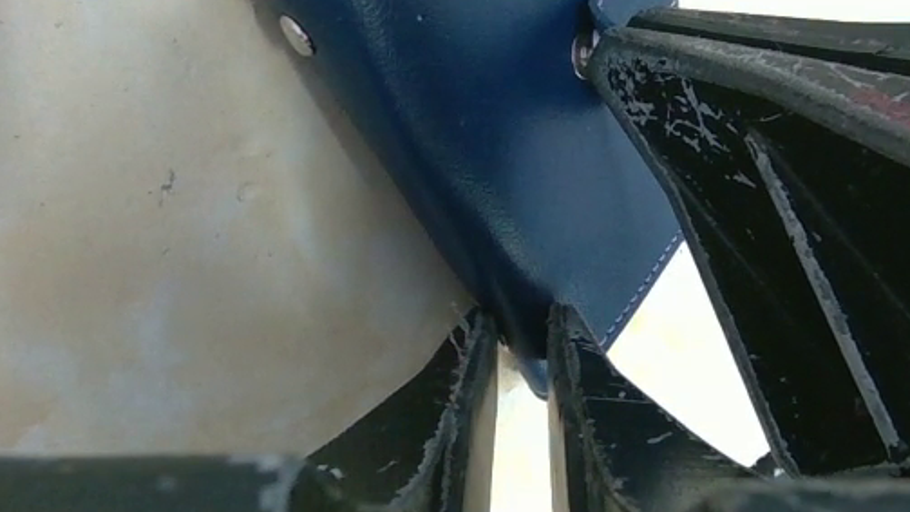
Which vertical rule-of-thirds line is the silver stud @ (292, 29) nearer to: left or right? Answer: left
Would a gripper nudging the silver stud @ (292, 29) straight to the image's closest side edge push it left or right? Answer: left
